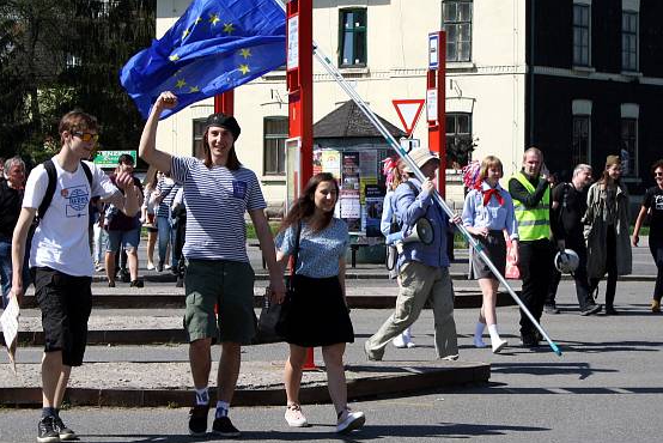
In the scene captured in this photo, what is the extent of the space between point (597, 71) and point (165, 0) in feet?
48.1

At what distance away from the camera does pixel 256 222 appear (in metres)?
9.29

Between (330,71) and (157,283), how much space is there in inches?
451

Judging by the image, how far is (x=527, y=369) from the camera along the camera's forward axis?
1300cm

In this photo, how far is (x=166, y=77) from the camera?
12851mm

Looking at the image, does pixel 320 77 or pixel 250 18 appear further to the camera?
pixel 320 77

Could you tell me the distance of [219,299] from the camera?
30.4 ft

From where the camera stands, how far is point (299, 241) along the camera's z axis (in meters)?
9.68

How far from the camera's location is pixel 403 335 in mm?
14922

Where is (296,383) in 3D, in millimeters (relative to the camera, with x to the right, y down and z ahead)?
(-226, 1039, 9715)

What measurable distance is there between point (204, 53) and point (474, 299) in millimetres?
8088

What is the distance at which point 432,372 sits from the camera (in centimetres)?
1164

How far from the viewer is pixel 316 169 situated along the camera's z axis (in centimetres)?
2887

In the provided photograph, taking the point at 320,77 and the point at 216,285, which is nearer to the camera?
the point at 216,285

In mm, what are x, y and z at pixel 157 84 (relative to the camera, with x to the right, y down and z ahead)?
(-1481, -1165, 12838)

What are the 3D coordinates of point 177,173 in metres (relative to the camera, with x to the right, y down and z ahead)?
(-0.93, -0.29, 9.17)

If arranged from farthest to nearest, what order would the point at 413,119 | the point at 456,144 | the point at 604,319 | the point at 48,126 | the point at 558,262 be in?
the point at 48,126
the point at 456,144
the point at 413,119
the point at 604,319
the point at 558,262

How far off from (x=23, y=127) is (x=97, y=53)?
16.6 ft

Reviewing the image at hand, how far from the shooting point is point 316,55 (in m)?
12.1

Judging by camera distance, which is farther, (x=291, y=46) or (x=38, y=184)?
(x=291, y=46)

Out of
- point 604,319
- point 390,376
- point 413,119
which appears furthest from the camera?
point 413,119

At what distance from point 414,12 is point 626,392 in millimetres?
35591

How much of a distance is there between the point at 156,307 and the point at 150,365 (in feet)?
23.7
